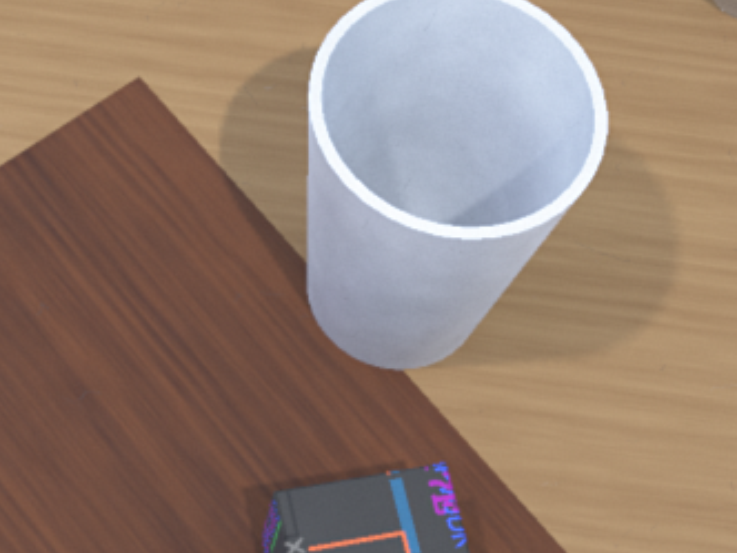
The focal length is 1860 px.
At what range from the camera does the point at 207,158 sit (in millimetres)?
572

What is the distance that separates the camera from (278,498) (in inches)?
19.17

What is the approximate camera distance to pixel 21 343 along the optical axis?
53.7 cm

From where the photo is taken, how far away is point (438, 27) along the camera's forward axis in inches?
19.43

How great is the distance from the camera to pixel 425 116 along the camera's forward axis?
52.7 cm

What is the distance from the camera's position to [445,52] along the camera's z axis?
1.647ft
